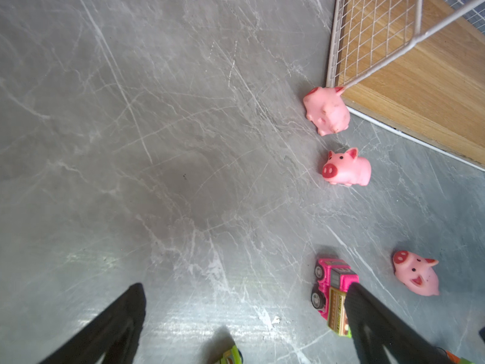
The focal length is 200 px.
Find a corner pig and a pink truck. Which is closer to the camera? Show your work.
Corner pig: pixel (414, 272), depth: about 20.8 cm
Pink truck: pixel (336, 276), depth: about 17.1 cm
Depths: 17.1 < 20.8
Closer: pink truck
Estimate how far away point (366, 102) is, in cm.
21.2
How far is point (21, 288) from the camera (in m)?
0.122
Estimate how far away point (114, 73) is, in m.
0.146
